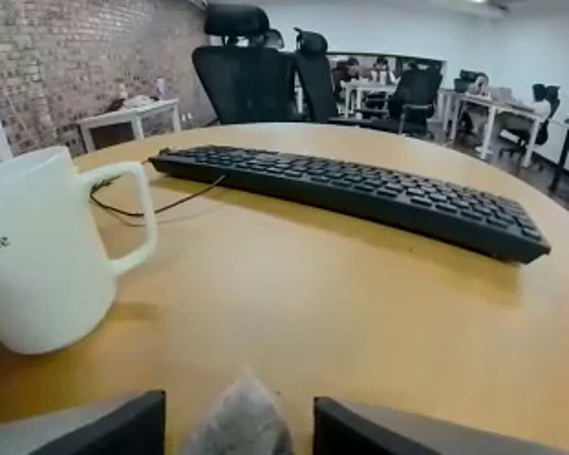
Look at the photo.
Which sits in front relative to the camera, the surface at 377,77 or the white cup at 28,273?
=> white cup at 28,273
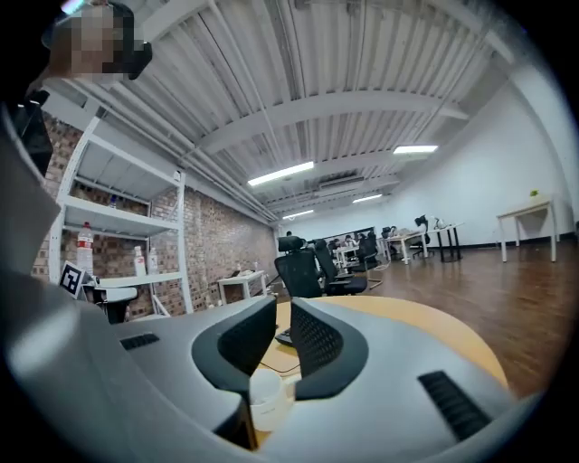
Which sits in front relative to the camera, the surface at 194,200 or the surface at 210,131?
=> surface at 210,131
